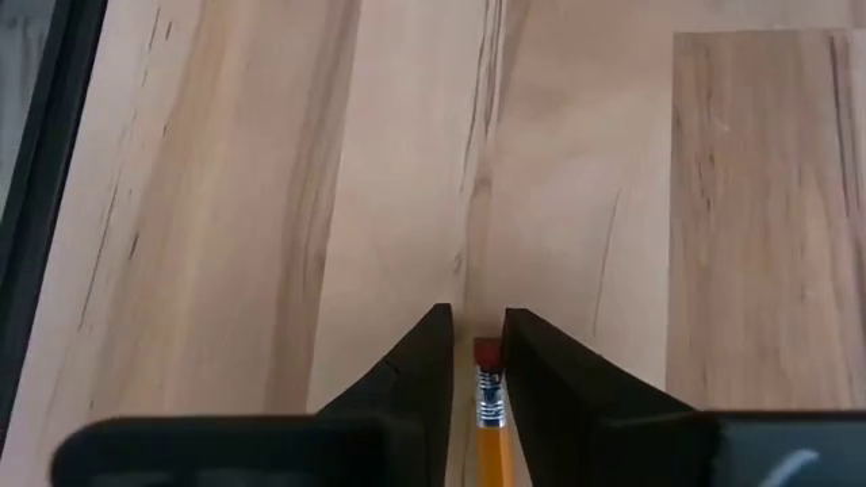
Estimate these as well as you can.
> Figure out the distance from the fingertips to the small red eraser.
0.009 m
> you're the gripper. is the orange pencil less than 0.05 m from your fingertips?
Yes
